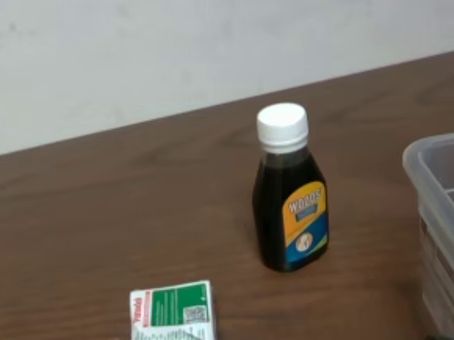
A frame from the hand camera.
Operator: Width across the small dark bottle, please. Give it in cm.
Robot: 4.5
